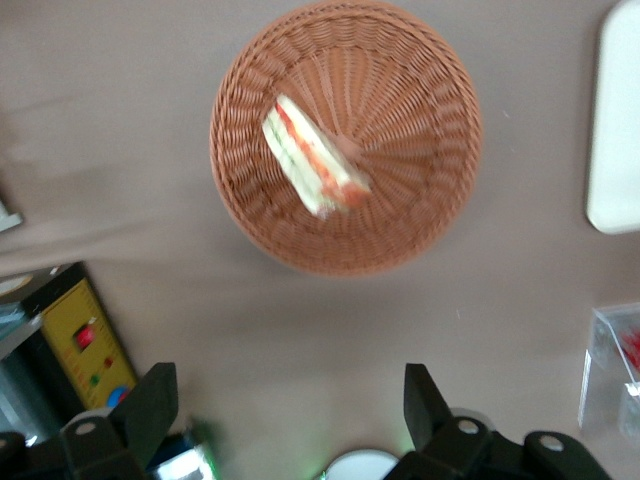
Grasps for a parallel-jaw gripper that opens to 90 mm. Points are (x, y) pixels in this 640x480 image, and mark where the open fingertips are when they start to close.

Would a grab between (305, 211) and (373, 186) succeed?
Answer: Yes

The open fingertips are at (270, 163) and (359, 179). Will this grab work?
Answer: No

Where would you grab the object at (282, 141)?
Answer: [[284, 203], [347, 138]]

